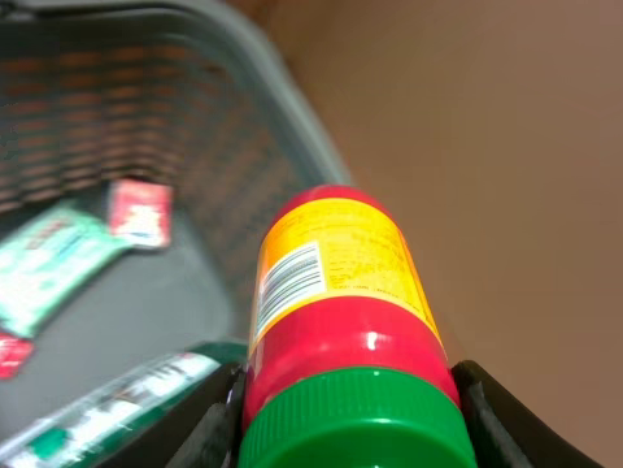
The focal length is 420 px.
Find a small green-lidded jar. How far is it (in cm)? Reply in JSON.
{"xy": [360, 416], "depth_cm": 6.3}
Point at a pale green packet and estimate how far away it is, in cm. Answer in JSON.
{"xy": [22, 277], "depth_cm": 38.8}
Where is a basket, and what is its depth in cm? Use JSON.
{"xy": [97, 91], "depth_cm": 34.0}
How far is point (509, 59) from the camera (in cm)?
49.5
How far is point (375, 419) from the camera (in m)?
0.063
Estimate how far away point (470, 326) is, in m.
0.706
